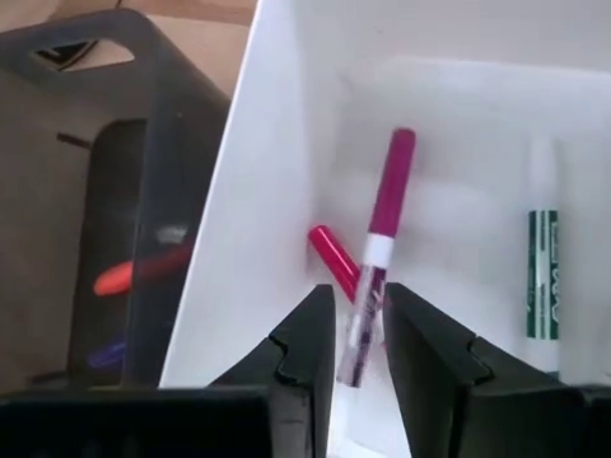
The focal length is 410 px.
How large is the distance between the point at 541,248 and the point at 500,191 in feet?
0.091

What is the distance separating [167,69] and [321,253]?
0.097 m

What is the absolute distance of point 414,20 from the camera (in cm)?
15.5

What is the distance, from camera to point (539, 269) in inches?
6.10

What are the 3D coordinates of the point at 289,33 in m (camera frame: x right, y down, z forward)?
(-0.005, -0.067, 0.142)

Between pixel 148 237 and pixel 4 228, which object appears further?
pixel 4 228

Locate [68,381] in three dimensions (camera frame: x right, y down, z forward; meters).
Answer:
(-0.145, 0.093, 0.258)

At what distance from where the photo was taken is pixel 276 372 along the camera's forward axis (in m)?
0.063

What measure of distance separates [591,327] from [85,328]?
26.3cm

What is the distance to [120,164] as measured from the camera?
25.8cm

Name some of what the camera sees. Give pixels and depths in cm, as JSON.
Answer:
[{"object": "magenta marker", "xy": [378, 242], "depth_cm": 17.0}]

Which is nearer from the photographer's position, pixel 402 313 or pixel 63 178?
pixel 402 313

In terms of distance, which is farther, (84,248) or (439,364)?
(84,248)

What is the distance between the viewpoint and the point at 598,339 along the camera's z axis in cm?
14.4

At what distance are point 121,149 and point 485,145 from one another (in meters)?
0.209

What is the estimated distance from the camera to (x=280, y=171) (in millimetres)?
158

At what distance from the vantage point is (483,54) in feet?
0.540

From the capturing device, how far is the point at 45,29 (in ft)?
0.591
